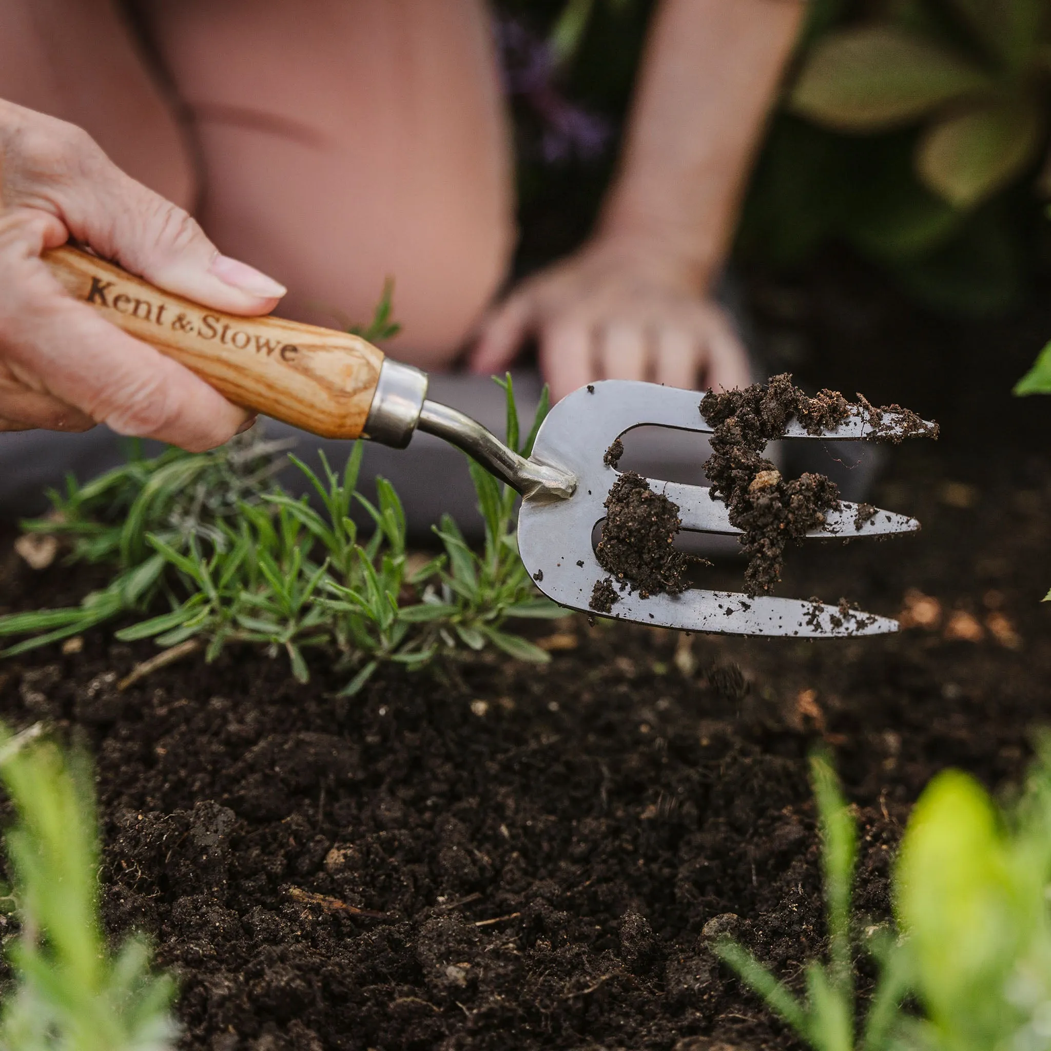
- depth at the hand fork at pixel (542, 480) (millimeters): 494
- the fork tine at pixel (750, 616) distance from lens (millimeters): 496
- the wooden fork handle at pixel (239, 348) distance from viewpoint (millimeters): 469
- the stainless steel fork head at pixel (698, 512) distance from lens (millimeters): 506
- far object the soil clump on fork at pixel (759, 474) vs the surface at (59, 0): surface at (59, 0)
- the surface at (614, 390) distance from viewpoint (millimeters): 509
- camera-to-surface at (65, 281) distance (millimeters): 466
